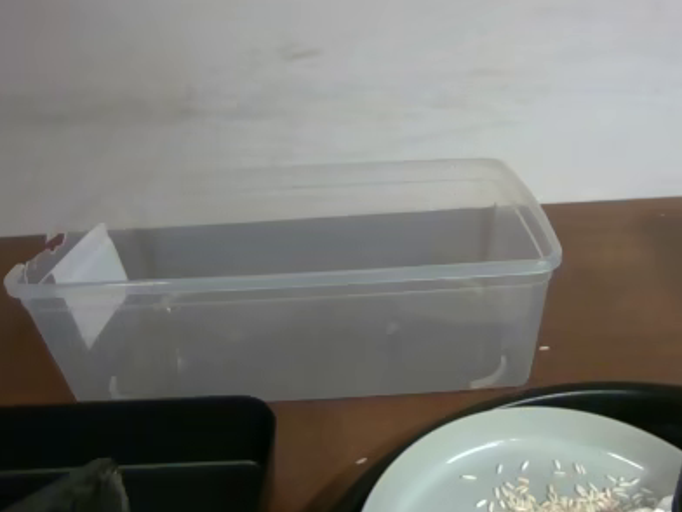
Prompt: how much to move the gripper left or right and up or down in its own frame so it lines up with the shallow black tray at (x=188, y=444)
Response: 12.1 centimeters to the left, 14.4 centimeters down

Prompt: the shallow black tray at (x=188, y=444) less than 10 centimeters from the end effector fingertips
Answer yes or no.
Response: no

